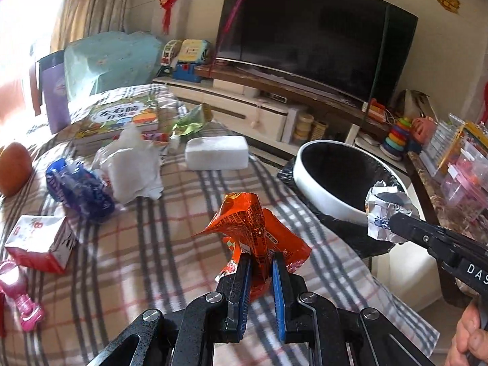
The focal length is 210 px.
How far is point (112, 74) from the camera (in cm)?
101.8
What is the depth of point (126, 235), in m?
0.17
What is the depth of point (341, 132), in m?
1.27
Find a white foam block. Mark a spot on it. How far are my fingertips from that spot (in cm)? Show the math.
Where the fingertips would meet: at (259, 260), depth ≈ 13.1 cm
White foam block: at (227, 152), depth ≈ 24.8 cm
Ahead = object depth − fingertip depth = 24.8 − 13.1 = 11.7 cm
Right of the fingertips ≈ -3.9 cm
Down from the fingertips ≈ -10.1 cm
Distance = √(ahead² + right² + down²) = √(11.7² + (-3.9)² + (-10.1)²) = 15.9 cm
